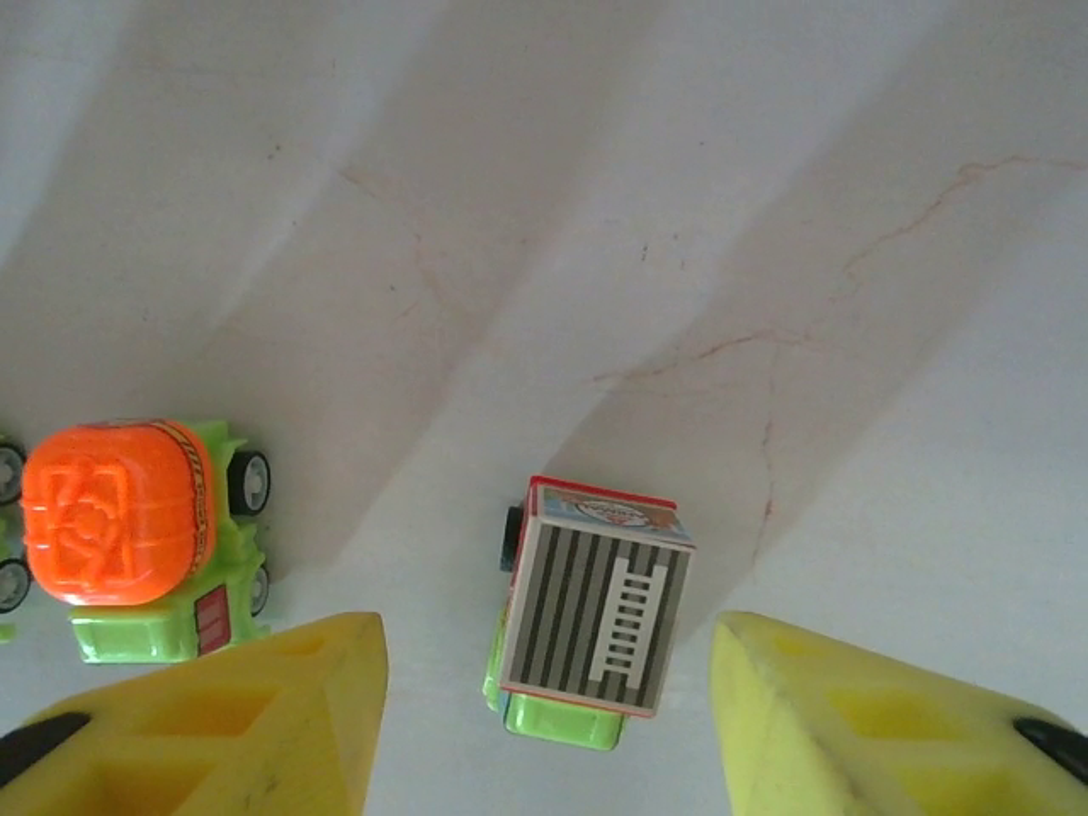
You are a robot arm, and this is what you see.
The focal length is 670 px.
[request] To centre the orange-topped green car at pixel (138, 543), which direction would be productive to pan, left or right?
[reply] left
[request] Sweeping across the picture rightward, which of the orange-topped green car or the twin truck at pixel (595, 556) gets touched first?
[reply] the orange-topped green car
